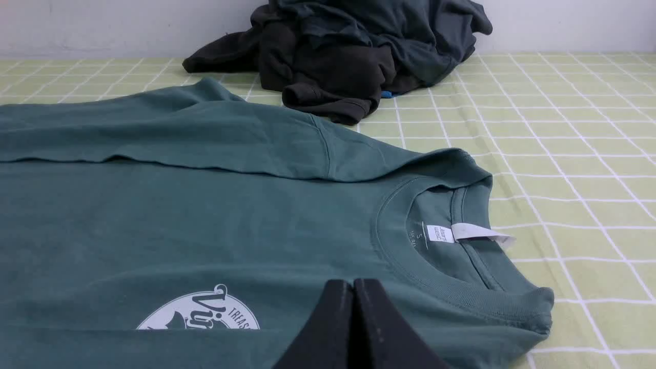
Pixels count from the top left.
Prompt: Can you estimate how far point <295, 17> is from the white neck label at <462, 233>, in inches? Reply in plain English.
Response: ~14.5 in

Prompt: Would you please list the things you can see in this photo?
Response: A dark green shirt with a white printed logo, a pile of dark fabric, a pale green surface with a grid of white lines, and a dark gripper at the bottom edge.

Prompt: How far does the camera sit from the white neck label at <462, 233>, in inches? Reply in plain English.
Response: Roughly 14.3 in from the viewpoint.

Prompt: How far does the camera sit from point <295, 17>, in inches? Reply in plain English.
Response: Estimated at 23.1 in.

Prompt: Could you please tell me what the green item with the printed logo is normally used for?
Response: Wearing as clothing

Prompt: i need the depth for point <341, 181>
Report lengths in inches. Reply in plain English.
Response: Depth: 17.1 in.

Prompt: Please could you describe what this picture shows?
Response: A dark green shirt with a white logo lies partly folded on a pale green surface with white grid lines, with dark fabric heaped behind it and a dark gripper in the foreground.

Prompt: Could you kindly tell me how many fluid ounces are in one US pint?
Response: 16 fluid ounces

